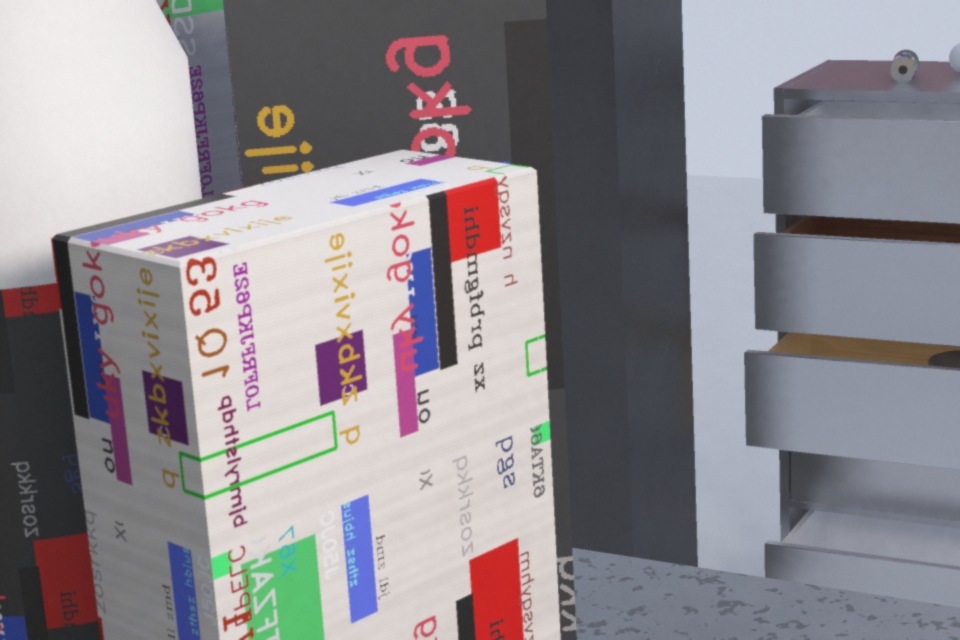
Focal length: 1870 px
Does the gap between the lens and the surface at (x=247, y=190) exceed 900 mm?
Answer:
No
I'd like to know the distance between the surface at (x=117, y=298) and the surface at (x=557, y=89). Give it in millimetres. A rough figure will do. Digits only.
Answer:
1733
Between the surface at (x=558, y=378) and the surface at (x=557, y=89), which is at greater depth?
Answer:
surface at (x=557, y=89)
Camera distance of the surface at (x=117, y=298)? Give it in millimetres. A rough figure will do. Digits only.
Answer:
326
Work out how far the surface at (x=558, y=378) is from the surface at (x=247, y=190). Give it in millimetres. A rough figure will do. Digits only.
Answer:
106
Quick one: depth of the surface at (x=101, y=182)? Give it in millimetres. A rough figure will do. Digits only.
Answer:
360
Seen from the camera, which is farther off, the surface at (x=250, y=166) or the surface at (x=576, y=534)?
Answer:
surface at (x=576, y=534)
